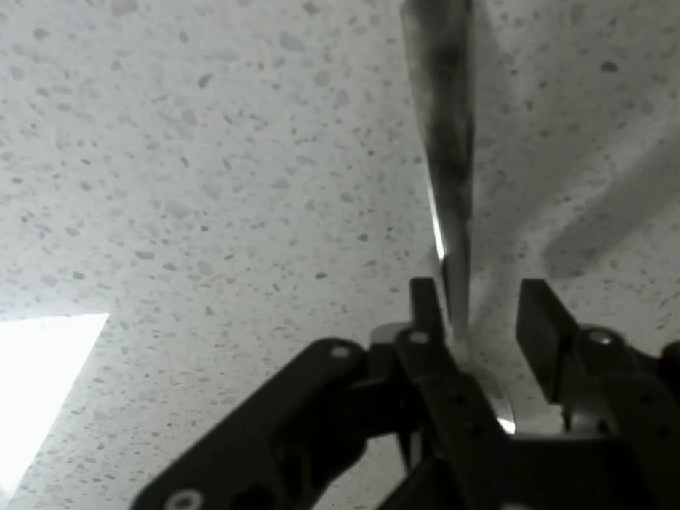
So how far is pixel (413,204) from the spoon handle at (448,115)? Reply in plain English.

The vector from pixel (413,204) to the spoon handle at (448,115) has a length of 3.0 centimetres.

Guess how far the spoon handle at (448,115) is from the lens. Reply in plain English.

The camera's distance to the spoon handle at (448,115) comes out to 13.4 centimetres.

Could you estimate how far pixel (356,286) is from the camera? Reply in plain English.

Seen from the camera, pixel (356,286) lies at a depth of 17.4 centimetres.

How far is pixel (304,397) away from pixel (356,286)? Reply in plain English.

The real-world distance between pixel (304,397) and pixel (356,286) is approximately 7.3 centimetres.

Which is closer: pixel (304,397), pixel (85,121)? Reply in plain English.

Of pixel (304,397) and pixel (85,121), the camera is closer to pixel (304,397).

